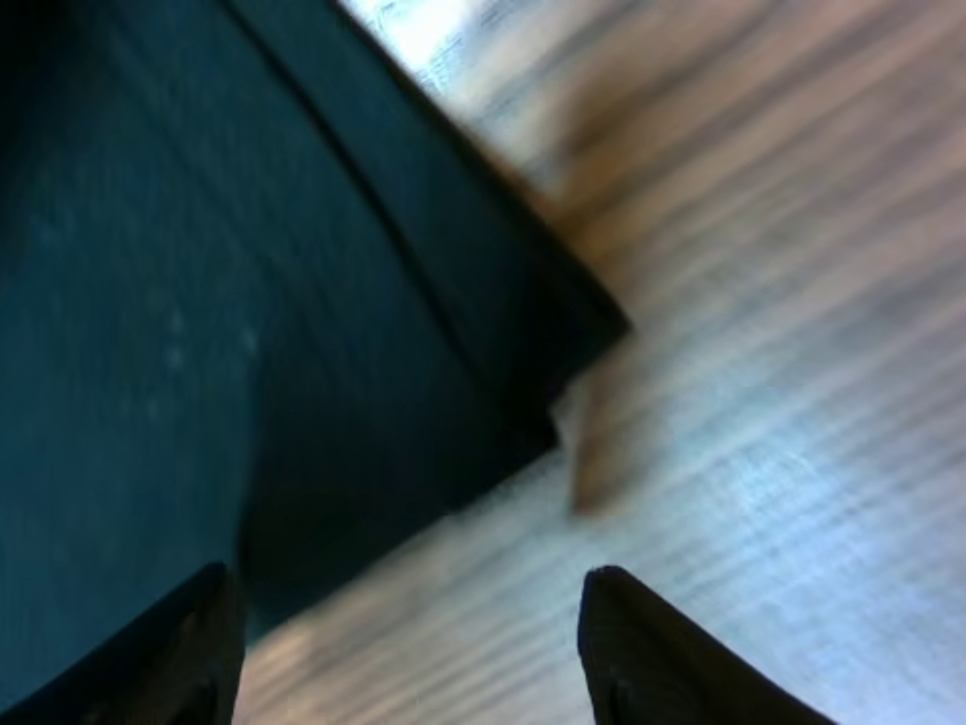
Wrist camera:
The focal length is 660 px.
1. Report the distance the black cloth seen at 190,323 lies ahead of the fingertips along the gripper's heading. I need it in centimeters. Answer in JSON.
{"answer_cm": 2.7}
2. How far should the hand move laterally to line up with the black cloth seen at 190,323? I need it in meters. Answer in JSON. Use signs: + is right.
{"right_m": -0.036}
